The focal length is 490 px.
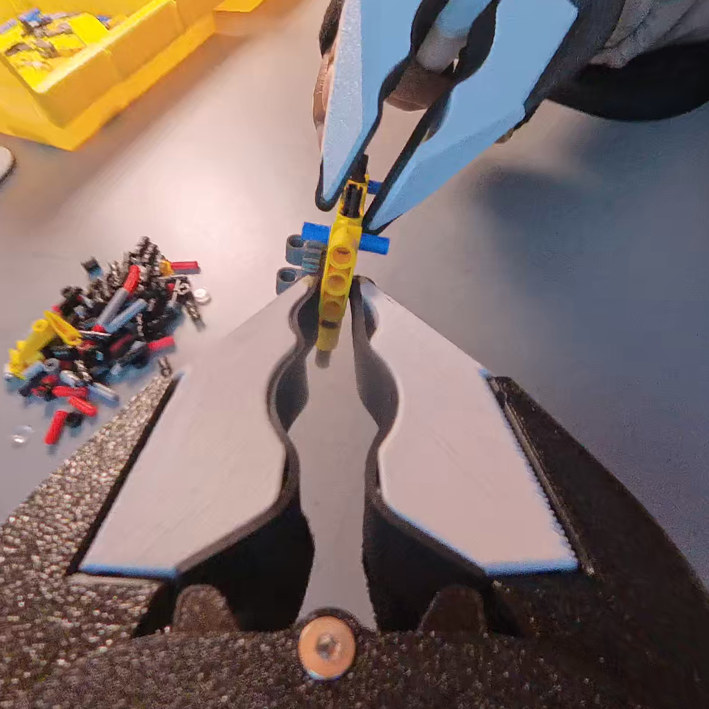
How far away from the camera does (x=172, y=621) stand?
6.1cm

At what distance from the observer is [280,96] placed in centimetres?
36.1

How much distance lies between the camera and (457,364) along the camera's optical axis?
0.10m

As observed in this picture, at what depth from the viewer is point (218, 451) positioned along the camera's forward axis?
0.265 ft

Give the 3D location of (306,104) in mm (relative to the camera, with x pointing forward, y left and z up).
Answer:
(351, 36, 183)

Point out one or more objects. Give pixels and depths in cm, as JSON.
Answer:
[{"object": "grey counter", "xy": [644, 289], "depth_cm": 22.7}]

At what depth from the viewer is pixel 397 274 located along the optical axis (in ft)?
0.83

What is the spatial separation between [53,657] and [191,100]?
0.41m

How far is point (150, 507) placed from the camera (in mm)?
71

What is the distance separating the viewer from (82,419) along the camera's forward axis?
22.8 cm

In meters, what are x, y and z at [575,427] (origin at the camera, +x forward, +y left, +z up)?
(0.197, -0.086, -0.028)

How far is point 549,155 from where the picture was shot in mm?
286
